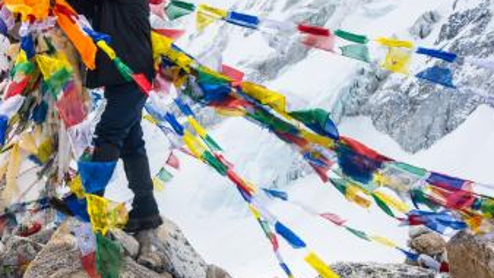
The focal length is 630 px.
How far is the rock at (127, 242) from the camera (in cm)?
570.7
